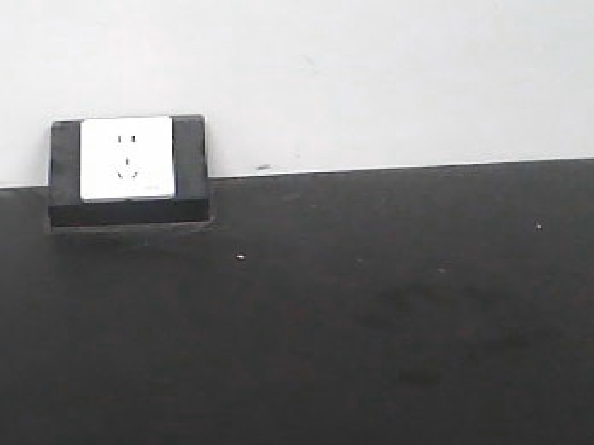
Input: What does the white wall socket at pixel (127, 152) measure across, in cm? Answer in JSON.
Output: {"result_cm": 8.4}
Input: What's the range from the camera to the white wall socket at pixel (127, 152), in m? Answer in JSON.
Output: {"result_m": 0.768}
